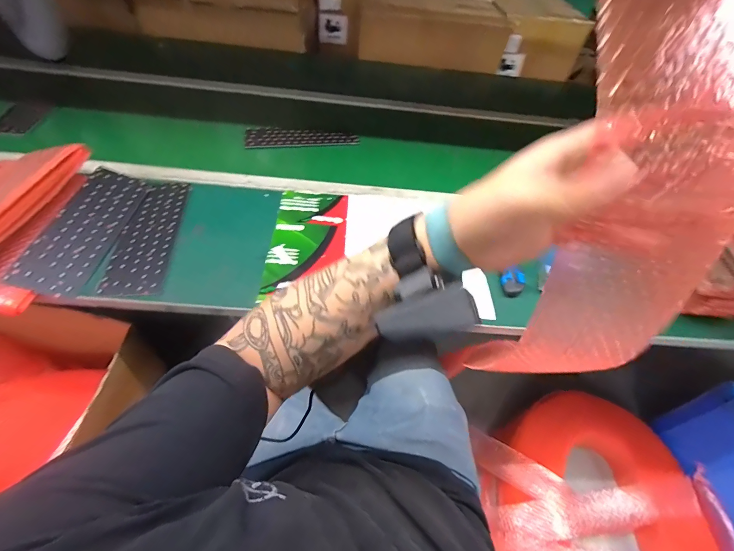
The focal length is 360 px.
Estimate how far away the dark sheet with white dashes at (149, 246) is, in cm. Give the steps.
Opposite edges: (175, 182), (125, 297)
True size: about 22.4 cm
Apparent size = sqrt((175 - 125)^2 + (297 - 182)^2) = 125 px
Distance = focal length * true size / apparent size = 360 * 22.4 / 125 = 64.5 cm
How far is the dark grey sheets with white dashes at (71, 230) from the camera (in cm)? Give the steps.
Opposite edges: (130, 177), (35, 292)
True size: about 25.8 cm
Apparent size = sqrt((130 - 35)^2 + (292 - 177)^2) = 149 px
Distance = focal length * true size / apparent size = 360 * 25.8 / 149 = 62.3 cm
